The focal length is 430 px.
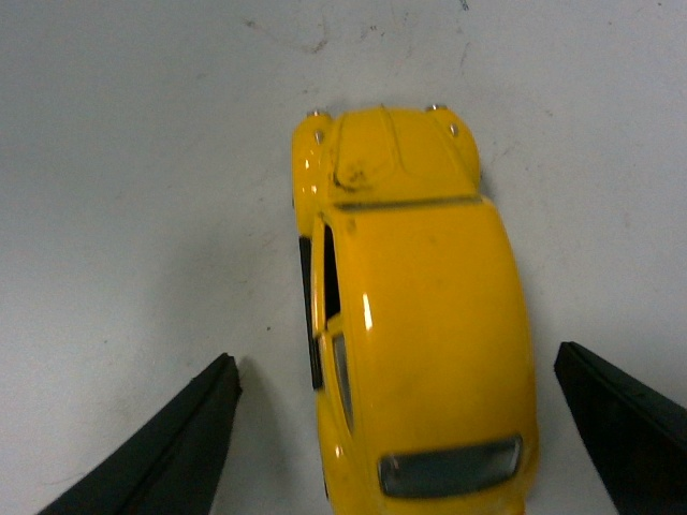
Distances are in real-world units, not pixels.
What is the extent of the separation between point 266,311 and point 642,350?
0.335 ft

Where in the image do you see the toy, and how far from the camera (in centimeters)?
(413,322), 7.3 centimeters

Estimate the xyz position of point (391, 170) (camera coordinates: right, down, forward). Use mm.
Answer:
(10, -19, 86)

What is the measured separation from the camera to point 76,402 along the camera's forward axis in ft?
0.320

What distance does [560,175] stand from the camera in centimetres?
13.0

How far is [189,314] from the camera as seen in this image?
0.104 meters

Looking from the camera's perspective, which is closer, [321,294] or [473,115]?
[321,294]

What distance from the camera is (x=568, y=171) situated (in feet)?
0.429

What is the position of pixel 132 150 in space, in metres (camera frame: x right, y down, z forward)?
(-0.057, -0.030, 0.114)

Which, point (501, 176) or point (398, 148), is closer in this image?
point (398, 148)

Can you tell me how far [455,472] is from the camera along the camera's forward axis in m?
0.071

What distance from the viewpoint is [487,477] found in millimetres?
73

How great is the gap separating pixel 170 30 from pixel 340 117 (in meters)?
0.068

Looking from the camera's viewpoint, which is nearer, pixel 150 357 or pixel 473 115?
pixel 150 357

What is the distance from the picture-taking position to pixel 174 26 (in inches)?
4.90

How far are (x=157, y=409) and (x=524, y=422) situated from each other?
0.259ft

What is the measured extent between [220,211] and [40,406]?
6.1cm

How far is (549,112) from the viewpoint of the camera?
0.447ft
